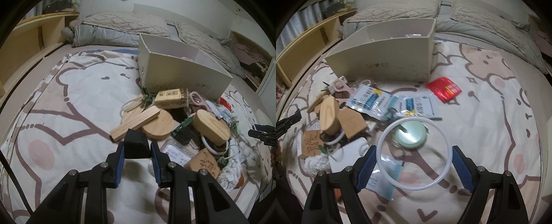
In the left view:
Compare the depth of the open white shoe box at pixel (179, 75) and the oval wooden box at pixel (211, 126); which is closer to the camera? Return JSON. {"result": "oval wooden box"}
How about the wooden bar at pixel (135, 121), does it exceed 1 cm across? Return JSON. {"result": true}
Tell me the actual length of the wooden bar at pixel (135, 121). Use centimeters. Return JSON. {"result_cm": 9.9}
